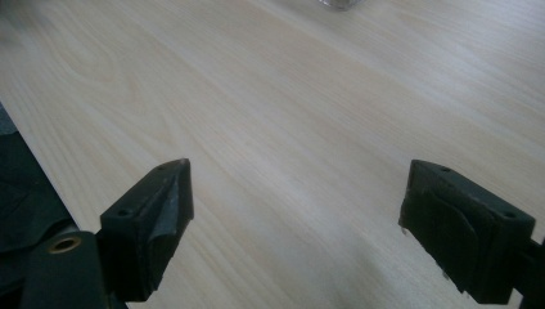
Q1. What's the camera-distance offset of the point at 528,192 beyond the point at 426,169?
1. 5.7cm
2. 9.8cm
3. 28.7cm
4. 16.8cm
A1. 1.

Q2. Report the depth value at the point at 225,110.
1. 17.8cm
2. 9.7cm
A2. 1.

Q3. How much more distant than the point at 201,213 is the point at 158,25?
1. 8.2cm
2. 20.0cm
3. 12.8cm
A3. 1.

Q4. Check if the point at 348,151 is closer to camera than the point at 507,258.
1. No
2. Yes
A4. 1.

